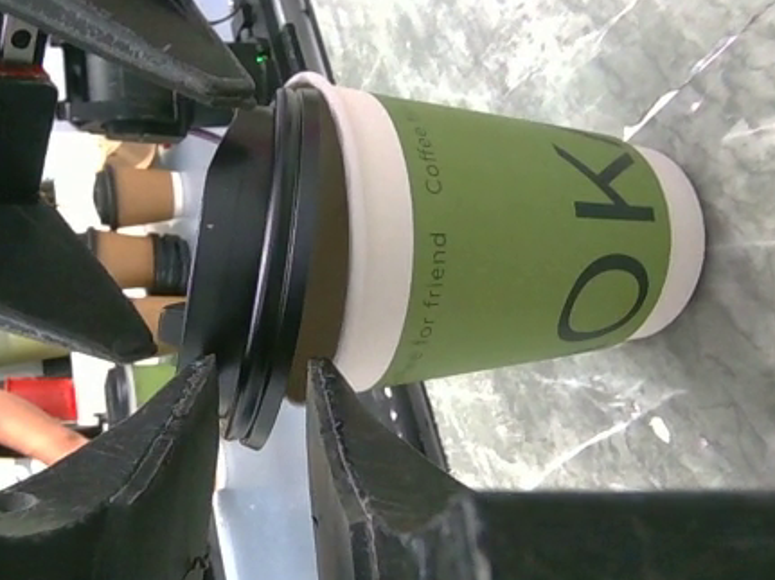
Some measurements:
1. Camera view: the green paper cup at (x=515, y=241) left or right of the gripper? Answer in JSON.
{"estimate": "right"}
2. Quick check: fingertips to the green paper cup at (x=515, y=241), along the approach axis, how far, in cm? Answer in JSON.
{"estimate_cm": 2.9}
